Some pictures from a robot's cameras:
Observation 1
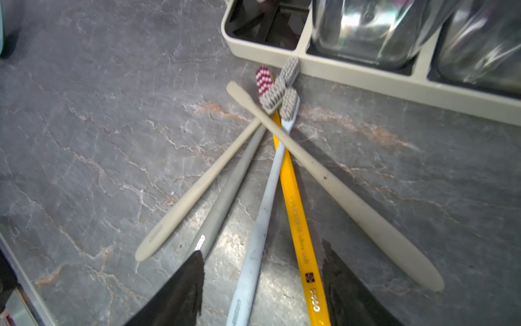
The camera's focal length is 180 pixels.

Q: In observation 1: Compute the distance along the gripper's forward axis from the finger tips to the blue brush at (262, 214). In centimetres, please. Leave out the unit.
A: 3.9
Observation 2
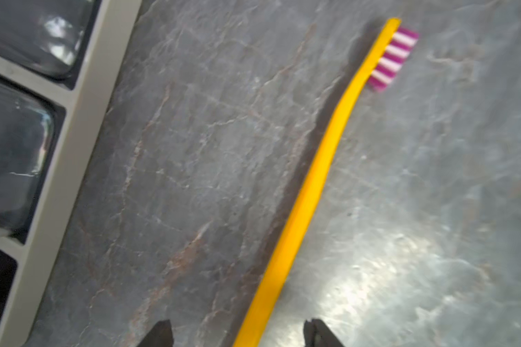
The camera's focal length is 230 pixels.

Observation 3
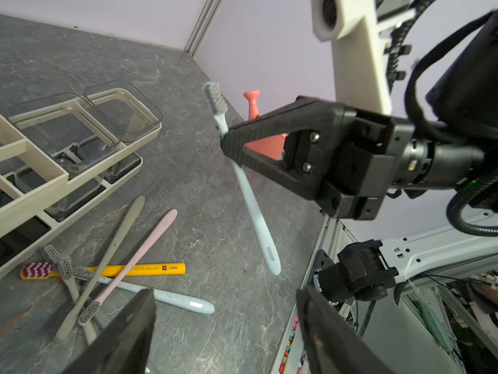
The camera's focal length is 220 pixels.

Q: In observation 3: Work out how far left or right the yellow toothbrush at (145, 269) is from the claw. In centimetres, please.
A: left by 9.9
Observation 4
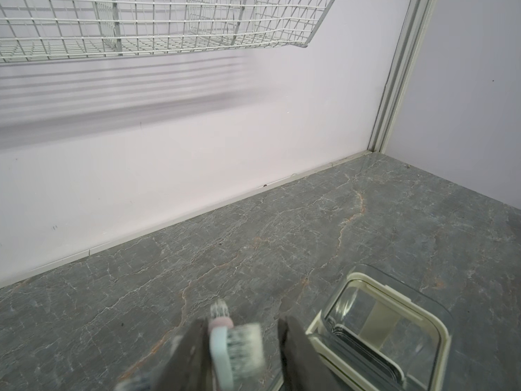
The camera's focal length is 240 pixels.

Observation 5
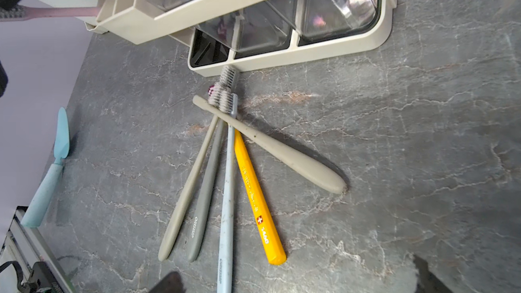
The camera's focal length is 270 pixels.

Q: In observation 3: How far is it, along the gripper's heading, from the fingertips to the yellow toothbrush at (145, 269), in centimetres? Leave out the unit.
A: 13.7
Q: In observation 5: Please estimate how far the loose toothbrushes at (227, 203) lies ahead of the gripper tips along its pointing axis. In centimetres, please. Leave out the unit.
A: 12.9
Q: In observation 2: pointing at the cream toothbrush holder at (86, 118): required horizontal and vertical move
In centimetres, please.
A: left by 7.5; up by 7.1
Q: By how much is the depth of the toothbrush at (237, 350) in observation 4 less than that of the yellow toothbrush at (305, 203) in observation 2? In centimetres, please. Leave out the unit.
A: 2.5
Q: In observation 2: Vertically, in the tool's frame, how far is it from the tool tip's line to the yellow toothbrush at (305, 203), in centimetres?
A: up by 4.1
